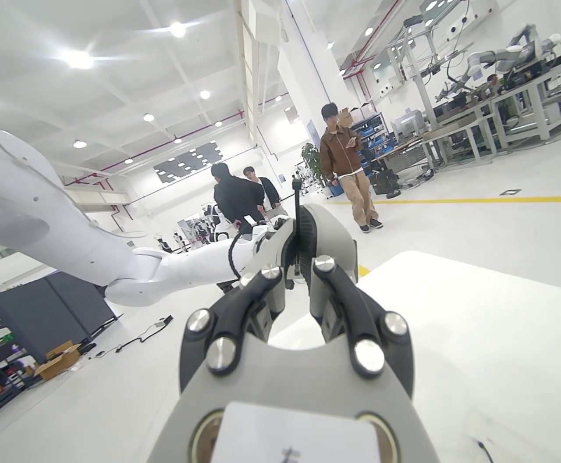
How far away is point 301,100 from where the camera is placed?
15.680 ft

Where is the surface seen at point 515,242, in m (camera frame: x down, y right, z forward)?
(0.183, 1.537, 1.378)

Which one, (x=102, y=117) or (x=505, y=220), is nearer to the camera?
(x=505, y=220)

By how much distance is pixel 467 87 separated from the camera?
327.8 cm

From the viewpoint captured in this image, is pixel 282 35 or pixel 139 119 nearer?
pixel 282 35

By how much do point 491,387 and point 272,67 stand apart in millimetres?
6959

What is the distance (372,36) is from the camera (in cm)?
591.3

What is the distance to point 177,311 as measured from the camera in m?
3.179

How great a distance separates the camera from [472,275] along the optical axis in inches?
18.44

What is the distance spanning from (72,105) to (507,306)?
672.3 cm

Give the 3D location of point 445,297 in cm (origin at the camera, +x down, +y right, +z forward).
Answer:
(18.3, 33.5, 44.0)

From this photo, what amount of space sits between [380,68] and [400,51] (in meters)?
3.059

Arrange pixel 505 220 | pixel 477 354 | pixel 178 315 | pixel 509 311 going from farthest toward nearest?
1. pixel 178 315
2. pixel 505 220
3. pixel 509 311
4. pixel 477 354

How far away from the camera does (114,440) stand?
139.0 cm

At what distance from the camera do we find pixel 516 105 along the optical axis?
2720 mm

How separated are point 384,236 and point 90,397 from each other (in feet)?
11.817

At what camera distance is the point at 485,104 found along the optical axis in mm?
2844

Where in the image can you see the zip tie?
[297, 205]
